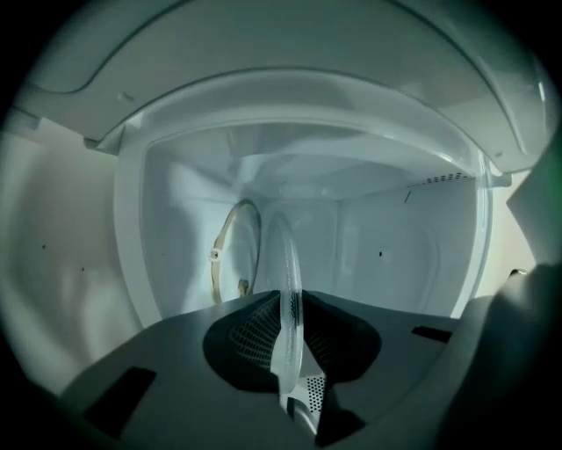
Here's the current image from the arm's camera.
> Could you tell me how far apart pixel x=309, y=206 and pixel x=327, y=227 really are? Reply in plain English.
The direct distance between pixel x=309, y=206 and pixel x=327, y=227 works out to 5.4cm.
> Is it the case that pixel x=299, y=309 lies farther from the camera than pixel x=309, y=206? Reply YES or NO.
NO.
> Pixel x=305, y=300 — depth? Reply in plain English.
The depth of pixel x=305, y=300 is 8.8cm.
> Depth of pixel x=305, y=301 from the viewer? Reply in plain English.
The distance between the lens and pixel x=305, y=301 is 8.8cm.
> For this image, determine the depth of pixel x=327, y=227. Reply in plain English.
Along the camera's viewing axis, pixel x=327, y=227 is 25.8cm out.
